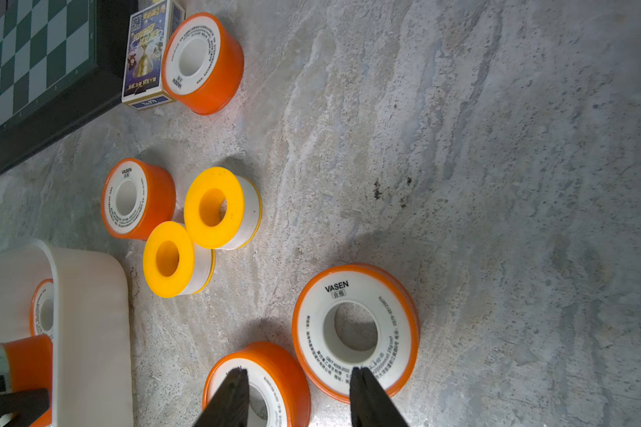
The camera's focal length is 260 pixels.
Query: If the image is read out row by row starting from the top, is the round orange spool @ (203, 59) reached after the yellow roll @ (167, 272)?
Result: no
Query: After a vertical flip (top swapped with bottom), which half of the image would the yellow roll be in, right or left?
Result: left
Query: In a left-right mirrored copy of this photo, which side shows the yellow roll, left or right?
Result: right
